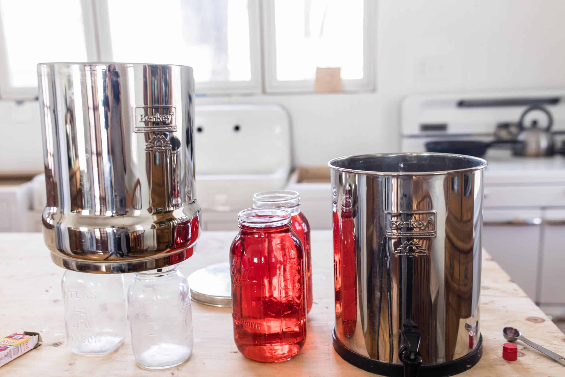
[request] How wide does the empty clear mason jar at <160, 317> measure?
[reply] 0.09 m
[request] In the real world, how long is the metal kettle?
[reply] 0.22 m
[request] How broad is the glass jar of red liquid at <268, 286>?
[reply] 0.11 m
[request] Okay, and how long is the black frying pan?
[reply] 0.37 m
